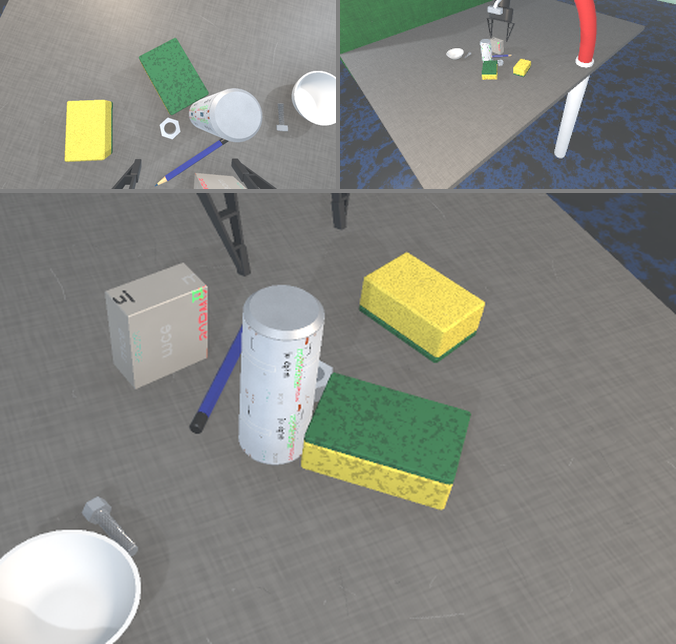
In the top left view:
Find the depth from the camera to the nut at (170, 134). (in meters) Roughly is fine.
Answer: ~0.26 m
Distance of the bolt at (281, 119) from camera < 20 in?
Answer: yep
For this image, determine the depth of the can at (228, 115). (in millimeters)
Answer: ~148 mm
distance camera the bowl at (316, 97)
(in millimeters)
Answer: ~286 mm
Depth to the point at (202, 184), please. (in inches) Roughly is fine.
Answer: ~9 in
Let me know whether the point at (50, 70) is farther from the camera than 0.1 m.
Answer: yep
